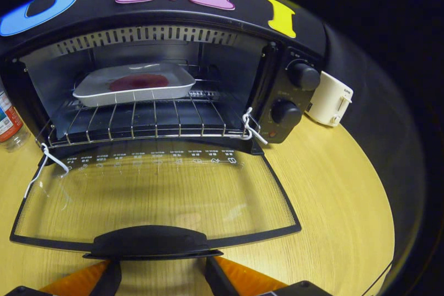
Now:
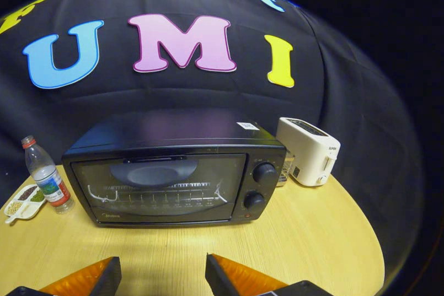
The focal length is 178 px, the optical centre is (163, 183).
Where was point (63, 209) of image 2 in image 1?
[15, 144]
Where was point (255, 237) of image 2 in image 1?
[280, 167]
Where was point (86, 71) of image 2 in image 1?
[60, 9]
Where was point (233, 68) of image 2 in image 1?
[231, 5]
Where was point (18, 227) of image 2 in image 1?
out of view
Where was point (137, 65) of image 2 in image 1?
out of view
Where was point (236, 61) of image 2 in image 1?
[234, 0]
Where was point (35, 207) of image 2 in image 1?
out of view
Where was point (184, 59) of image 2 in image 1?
out of view
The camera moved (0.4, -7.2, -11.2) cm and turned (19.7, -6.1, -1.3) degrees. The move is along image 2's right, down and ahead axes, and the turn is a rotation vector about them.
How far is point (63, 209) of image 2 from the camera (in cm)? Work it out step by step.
Match in image 1: (15, 144)
Lens distortion: too large to triangulate
Depth by eye ≈ 37.0 cm
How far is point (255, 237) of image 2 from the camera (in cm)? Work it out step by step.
Match in image 1: (280, 167)
Lens distortion: too large to triangulate
Depth by eye ≈ 29.1 cm
